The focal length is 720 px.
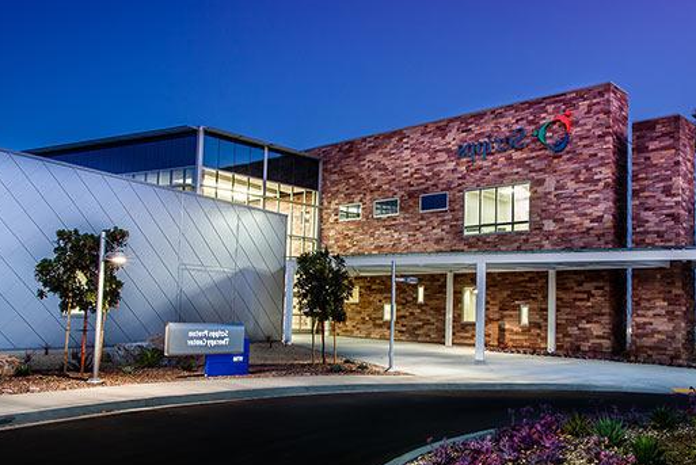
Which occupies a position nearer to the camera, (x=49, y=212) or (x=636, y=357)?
(x=49, y=212)

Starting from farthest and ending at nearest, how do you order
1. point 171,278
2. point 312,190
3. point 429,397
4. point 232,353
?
point 312,190, point 171,278, point 232,353, point 429,397

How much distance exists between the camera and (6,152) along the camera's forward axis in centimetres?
1864

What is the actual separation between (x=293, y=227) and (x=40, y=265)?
2011cm

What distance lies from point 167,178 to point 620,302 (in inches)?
795

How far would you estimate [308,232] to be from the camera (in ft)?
119

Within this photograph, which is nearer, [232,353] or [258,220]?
[232,353]

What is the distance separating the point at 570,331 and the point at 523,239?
3860 mm

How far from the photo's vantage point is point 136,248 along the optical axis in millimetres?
21281

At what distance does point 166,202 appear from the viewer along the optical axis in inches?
888

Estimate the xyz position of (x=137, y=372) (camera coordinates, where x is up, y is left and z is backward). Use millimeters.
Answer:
(-3233, 4834, -17436)

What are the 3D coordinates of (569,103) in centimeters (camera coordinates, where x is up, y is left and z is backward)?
(478, -821, -2579)

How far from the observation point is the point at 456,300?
29992 millimetres

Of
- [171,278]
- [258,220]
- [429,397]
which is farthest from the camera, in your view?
[258,220]

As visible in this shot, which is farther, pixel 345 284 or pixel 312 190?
pixel 312 190

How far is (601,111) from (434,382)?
1333cm

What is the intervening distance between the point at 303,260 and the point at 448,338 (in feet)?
38.7

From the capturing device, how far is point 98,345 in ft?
52.3

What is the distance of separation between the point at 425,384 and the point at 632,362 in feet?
33.7

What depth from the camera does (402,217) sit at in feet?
105

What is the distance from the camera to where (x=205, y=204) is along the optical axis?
2413 cm

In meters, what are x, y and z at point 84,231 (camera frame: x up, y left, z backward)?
(0.05, 6.86, -19.76)

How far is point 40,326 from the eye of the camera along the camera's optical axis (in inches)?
736
